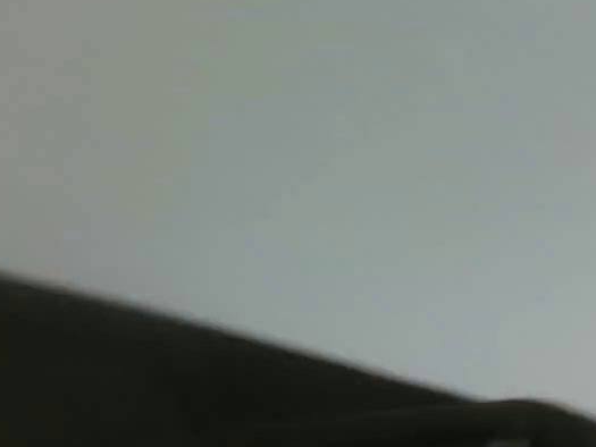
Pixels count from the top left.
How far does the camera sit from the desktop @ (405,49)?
28 cm
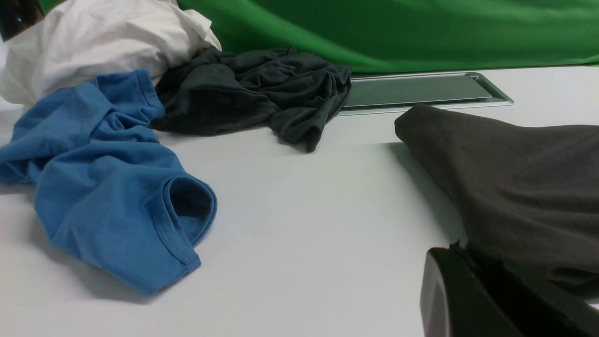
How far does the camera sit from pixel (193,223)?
37 cm
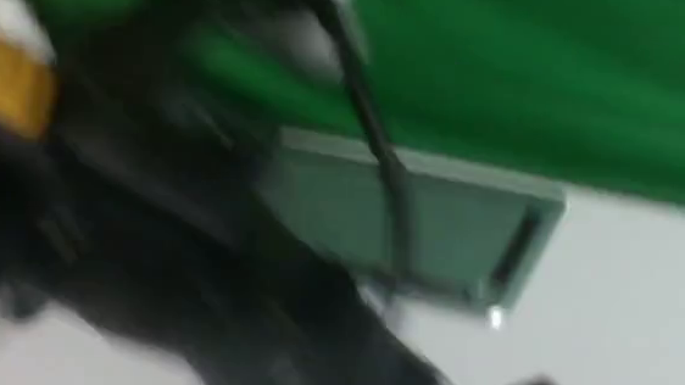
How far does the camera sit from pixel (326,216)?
70 cm
